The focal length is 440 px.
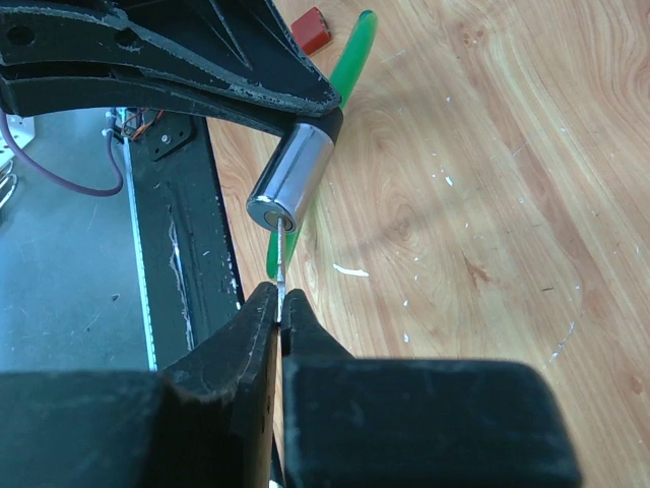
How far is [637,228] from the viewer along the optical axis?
0.932 ft

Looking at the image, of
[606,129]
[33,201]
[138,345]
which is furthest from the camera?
[33,201]

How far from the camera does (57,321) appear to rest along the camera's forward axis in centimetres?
54.1

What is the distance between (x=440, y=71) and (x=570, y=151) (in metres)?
0.123

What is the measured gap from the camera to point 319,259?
0.385 m

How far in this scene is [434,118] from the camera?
362 millimetres

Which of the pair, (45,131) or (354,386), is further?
(45,131)

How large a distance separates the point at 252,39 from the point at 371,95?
23.7cm

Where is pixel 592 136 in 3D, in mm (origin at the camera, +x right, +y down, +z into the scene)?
(182, -73, 306)

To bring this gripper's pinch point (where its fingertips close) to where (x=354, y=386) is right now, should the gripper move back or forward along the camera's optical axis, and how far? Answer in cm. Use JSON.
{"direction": "back", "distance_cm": 11.6}

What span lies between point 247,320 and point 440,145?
28.7cm

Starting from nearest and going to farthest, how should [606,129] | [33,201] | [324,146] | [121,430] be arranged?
[121,430]
[324,146]
[606,129]
[33,201]

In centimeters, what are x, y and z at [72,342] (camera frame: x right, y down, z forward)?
(-31.2, 12.1, 51.8)

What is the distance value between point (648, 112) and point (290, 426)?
353mm

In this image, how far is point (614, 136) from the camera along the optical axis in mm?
300

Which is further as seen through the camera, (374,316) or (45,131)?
(45,131)

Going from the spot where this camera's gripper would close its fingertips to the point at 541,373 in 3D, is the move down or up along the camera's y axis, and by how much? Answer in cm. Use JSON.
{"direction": "down", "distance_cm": 6.7}

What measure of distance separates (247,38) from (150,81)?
0.042m

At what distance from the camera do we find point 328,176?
1.308 ft

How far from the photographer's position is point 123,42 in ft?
0.483

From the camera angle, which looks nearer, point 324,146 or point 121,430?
point 121,430

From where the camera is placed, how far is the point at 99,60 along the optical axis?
149mm

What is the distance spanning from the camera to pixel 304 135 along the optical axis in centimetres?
17.0

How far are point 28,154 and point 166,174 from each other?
1.105 feet

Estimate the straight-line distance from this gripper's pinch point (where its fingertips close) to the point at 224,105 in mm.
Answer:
82

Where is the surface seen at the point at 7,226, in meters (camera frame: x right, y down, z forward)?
(-0.499, -0.028, 0.651)

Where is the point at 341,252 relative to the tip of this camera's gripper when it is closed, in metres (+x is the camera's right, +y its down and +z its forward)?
(0.029, -0.010, 0.228)
